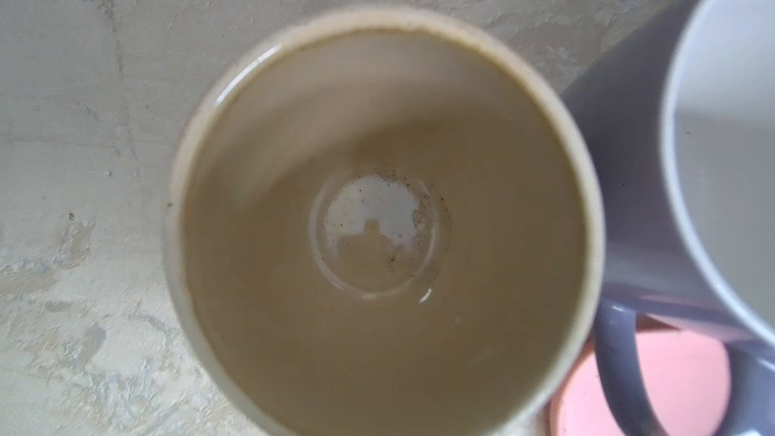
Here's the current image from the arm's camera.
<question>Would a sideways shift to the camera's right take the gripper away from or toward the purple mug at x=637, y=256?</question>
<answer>Toward.</answer>
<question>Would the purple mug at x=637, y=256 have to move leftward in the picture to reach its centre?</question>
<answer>Yes.</answer>
